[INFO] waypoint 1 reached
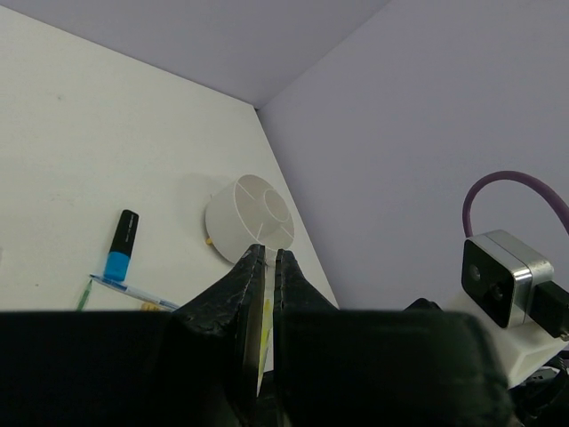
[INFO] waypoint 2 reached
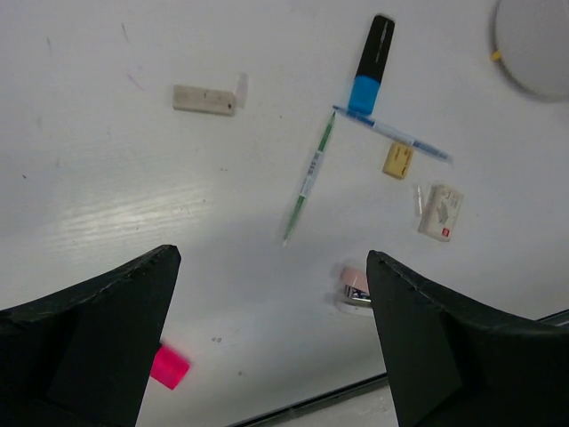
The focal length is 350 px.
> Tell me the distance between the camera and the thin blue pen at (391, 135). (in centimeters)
Roughly 36.4 cm.
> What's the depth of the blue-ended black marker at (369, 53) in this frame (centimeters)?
Close to 34.9 cm.
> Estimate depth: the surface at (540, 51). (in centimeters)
Estimated at 34.4 cm.
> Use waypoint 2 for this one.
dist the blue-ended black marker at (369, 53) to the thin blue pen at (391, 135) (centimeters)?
Straight line: 8.5 cm.
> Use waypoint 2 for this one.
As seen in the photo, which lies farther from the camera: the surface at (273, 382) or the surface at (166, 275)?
Probably the surface at (273, 382).
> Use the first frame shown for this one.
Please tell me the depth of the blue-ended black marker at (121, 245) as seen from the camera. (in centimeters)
The depth is 44.7 cm.
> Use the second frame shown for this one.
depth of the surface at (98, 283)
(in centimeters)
It's roughly 10.0 cm from the lens.
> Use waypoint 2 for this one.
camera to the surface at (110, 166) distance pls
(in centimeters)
Maybe 30.9 cm.
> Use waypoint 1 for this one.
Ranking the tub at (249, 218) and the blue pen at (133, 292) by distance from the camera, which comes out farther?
Farther: the tub
